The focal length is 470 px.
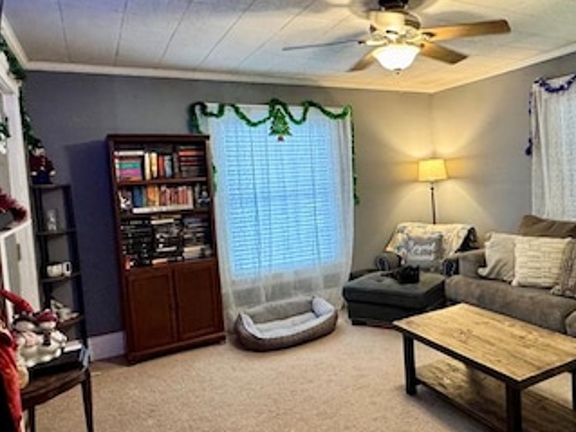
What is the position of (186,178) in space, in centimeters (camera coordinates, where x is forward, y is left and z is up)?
(445, 84, 35)

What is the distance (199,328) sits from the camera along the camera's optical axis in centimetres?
438

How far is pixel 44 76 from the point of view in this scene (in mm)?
4163

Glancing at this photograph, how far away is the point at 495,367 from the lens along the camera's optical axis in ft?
7.15

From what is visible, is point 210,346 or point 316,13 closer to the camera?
point 316,13

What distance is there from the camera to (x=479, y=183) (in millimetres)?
4851

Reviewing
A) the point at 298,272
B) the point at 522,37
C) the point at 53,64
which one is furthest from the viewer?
the point at 298,272

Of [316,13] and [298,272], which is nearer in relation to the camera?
[316,13]

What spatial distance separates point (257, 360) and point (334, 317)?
2.66 ft

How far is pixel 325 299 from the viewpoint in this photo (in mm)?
5049

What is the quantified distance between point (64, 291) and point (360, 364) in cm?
250

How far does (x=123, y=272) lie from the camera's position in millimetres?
4158

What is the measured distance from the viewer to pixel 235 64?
13.8ft

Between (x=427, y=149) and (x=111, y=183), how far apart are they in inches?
134

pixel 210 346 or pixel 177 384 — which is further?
pixel 210 346

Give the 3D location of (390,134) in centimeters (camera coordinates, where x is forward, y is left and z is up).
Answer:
(529, -124, 96)

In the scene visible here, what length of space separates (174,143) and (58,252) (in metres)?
1.27

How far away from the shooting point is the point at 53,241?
4.26 metres

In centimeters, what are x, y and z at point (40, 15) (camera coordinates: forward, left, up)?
(301, 137, 117)

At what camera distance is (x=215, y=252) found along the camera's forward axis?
443cm

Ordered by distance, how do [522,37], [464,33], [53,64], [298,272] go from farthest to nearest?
[298,272] → [53,64] → [522,37] → [464,33]

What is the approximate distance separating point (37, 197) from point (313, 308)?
8.09ft

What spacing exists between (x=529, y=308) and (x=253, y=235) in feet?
8.83
